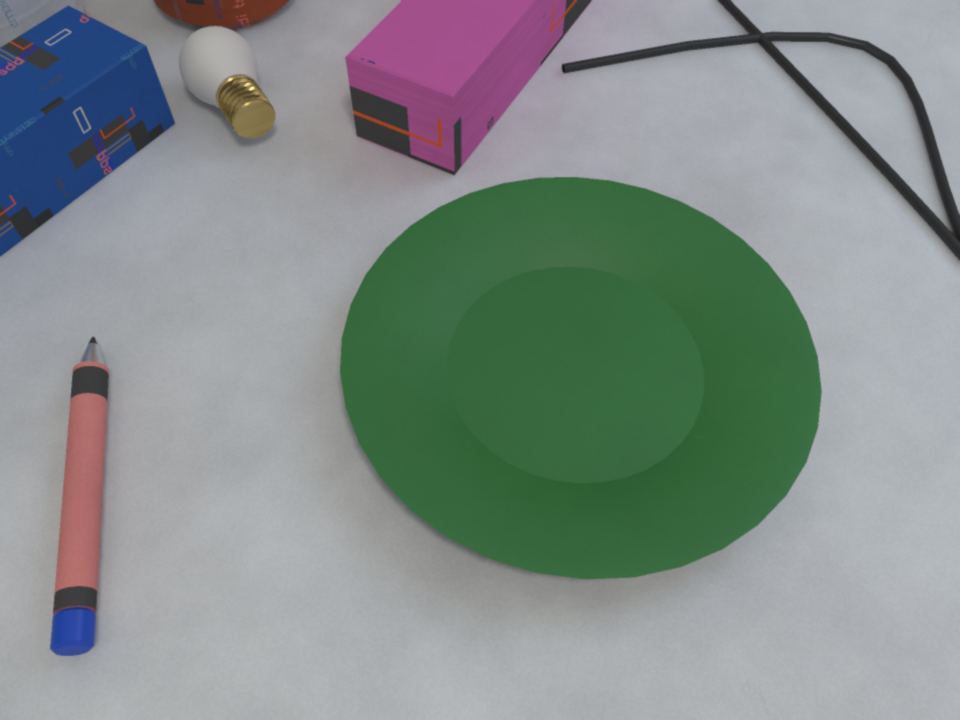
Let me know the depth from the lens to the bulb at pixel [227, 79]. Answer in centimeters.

30.6 cm

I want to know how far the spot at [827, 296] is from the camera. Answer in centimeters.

28.2 cm

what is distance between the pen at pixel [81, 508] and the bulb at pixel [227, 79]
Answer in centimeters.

16.4 cm

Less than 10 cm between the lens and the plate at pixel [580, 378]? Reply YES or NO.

NO

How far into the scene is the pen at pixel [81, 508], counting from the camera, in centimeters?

22.7 cm

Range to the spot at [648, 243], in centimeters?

28.1 cm

